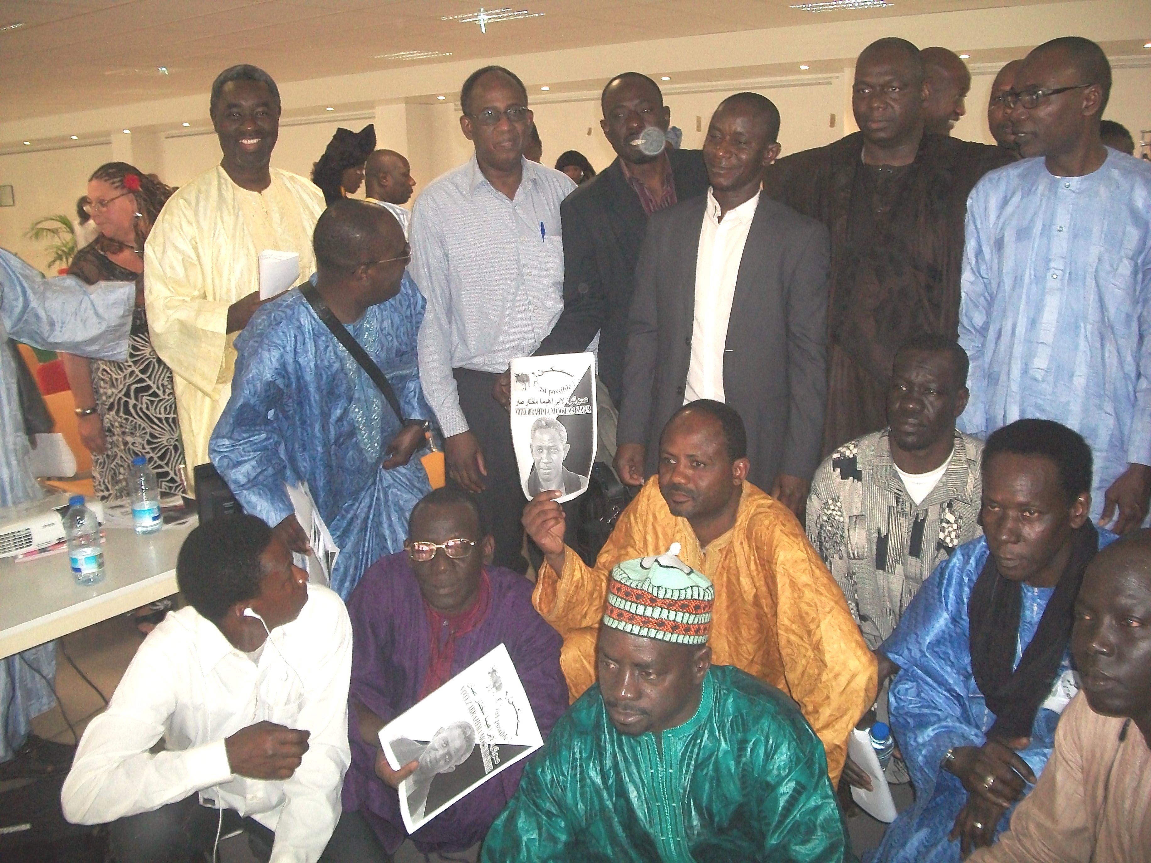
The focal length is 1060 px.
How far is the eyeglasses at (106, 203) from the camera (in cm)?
329.8
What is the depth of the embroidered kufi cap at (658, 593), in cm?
186.0
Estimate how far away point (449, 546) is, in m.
2.266
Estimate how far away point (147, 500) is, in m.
2.481
